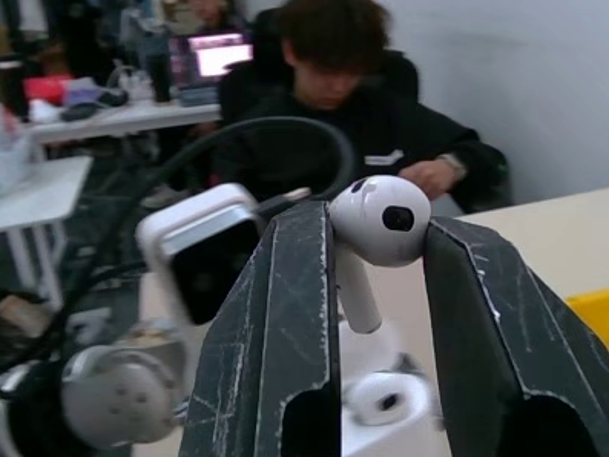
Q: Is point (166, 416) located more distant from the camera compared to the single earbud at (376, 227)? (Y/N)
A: Y
